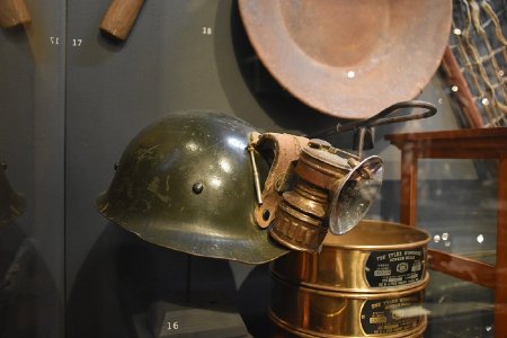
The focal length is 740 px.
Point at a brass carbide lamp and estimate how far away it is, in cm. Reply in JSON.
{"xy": [326, 196], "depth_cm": 88.6}
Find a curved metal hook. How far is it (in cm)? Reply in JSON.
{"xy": [381, 118], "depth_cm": 111.8}
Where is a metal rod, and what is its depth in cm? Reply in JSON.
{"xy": [256, 175], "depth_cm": 92.4}
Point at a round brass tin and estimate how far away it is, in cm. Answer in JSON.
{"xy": [362, 260], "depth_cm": 96.1}
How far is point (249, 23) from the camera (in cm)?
113.0
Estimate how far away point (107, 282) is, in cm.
116.3
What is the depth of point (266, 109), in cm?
124.4
